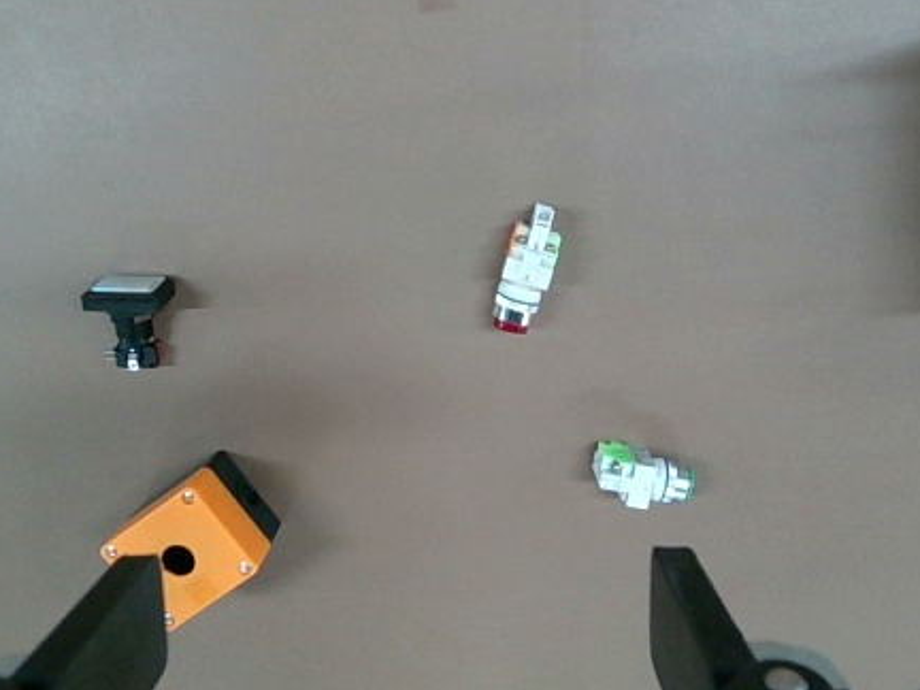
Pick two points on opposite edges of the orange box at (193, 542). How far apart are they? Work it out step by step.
True size ≈ 7.6 cm
Endpoints: (158, 496), (230, 591)
Size in the image = √((230 - 158)² + (591 - 496)²) = 119 px
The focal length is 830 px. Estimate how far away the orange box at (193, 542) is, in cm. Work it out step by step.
Depth = focal length × true size / size in the image = 830 × 7.6 / 119 = 53.0 cm
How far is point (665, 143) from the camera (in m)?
0.53
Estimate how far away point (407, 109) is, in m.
0.53
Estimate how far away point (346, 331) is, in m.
0.56
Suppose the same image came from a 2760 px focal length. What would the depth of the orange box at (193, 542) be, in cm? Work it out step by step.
Depth = focal length × true size / size in the image = 2760 × 7.6 / 119 = 176.3 cm
